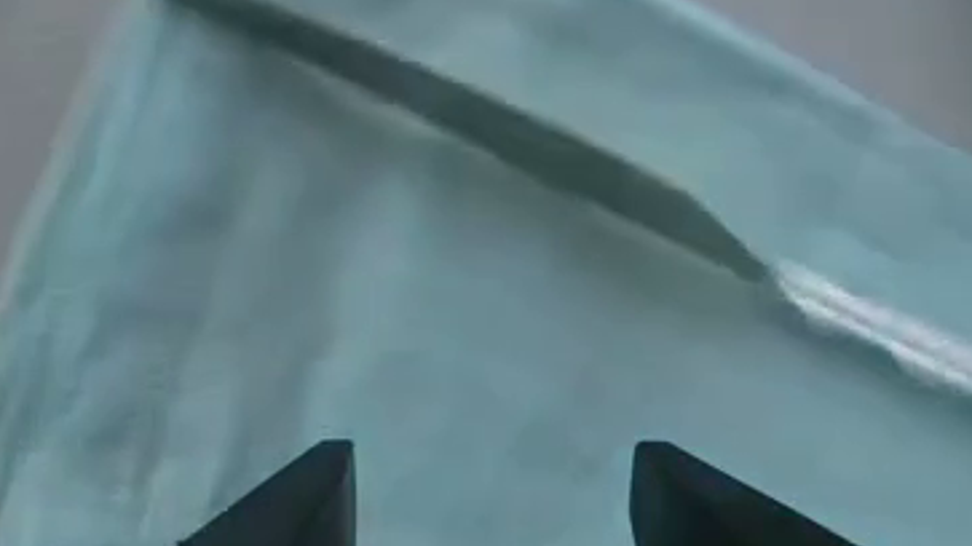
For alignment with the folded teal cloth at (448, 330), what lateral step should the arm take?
left 0.7 centimetres

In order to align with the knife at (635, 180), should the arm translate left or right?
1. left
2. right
2. right

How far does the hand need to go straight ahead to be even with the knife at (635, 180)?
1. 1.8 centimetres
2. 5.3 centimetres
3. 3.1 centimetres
2. 5.3 centimetres

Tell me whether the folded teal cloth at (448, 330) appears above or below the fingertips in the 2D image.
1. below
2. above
2. above

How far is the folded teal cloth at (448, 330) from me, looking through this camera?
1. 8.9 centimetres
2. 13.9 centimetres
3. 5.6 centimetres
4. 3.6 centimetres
2. 13.9 centimetres

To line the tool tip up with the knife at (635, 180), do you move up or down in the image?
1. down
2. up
2. up

